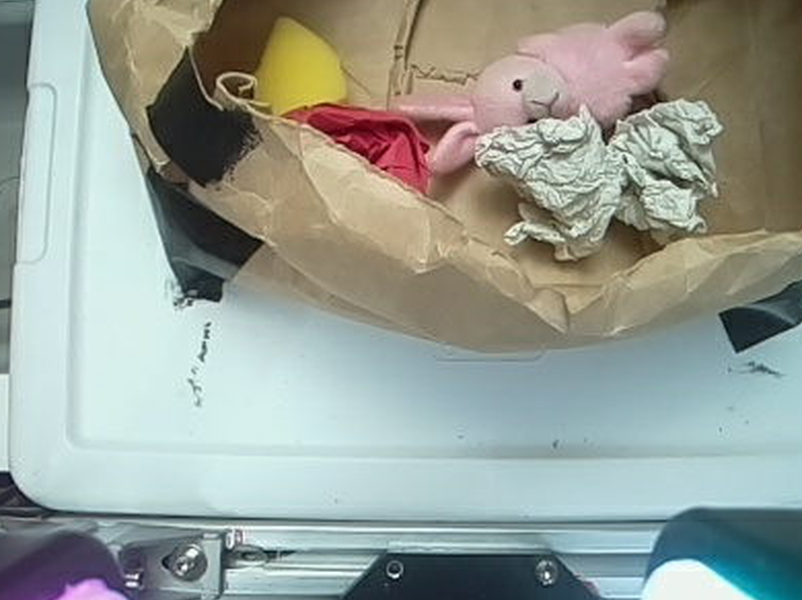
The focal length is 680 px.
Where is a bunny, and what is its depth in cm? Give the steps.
Location: (593, 66)
Edges: (431, 120), (667, 55)
Size in the image = sqrt((667 - 431)^2 + (120 - 55)^2) = 245 px
Real size ≈ 9.7 cm
Distance = focal length * real size / size in the image = 680 * 9.7 / 245 = 26.9 cm
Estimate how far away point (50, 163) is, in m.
0.306
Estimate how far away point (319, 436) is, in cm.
29.2
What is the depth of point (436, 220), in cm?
16.9
